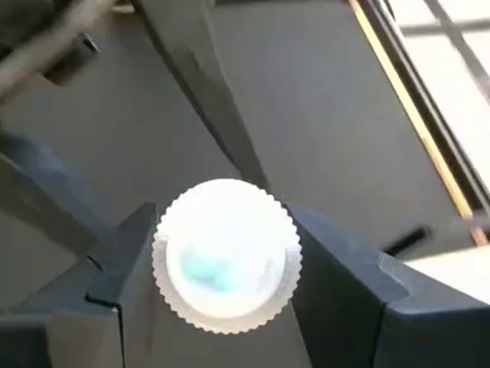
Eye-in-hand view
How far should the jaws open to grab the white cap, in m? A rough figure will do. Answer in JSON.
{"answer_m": 0.03}
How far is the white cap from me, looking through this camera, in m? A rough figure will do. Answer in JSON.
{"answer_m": 0.08}
